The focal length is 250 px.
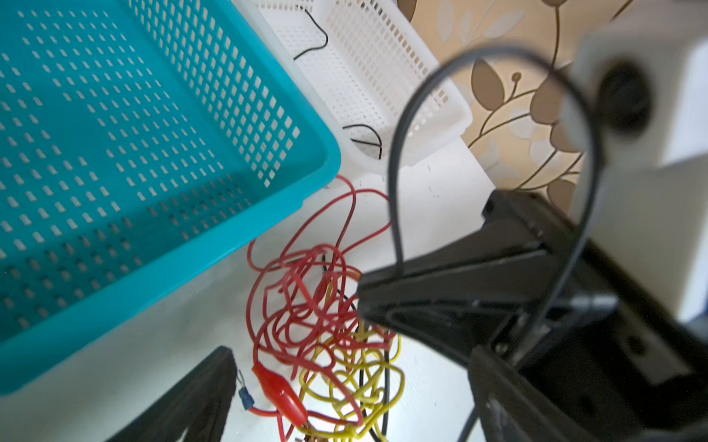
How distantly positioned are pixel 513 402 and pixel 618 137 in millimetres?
79

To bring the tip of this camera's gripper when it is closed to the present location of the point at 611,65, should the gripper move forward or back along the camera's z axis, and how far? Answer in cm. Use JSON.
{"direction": "back", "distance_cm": 2.5}

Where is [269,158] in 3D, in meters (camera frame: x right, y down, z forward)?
(-0.081, -0.056, 0.238)

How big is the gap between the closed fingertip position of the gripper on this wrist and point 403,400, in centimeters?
20.9

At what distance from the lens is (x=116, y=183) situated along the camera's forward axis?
0.681 feet

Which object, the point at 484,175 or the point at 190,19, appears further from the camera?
the point at 484,175

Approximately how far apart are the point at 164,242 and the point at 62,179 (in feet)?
0.275

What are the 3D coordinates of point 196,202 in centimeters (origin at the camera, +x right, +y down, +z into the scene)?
(-14.8, -1.6, 23.2)

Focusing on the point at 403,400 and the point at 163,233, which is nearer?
the point at 163,233

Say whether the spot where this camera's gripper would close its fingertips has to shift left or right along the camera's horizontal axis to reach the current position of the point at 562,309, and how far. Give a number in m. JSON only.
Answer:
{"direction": "right", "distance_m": 0.074}

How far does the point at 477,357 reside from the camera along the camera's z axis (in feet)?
0.292

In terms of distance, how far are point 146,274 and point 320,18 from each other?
1.565 ft

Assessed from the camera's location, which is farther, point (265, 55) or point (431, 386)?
point (431, 386)

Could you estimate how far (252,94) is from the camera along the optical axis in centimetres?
22.1

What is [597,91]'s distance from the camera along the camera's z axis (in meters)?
0.075

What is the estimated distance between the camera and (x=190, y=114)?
26.2 cm

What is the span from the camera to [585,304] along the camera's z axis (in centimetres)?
8.4

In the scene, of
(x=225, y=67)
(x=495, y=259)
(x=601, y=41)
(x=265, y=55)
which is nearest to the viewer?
(x=601, y=41)

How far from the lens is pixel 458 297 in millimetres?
95

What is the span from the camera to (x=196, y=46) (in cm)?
23.3

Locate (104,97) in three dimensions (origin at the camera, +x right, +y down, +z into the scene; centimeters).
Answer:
(-23.2, -10.8, 22.9)

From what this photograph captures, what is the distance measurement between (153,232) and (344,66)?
0.371 m

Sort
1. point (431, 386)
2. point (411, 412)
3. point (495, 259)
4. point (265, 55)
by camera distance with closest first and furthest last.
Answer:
point (495, 259) < point (265, 55) < point (411, 412) < point (431, 386)

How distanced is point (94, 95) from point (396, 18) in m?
0.383

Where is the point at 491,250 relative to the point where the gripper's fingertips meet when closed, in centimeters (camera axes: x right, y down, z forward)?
(5.9, -3.9, 1.0)

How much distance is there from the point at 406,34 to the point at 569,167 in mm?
406

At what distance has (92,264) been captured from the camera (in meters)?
0.181
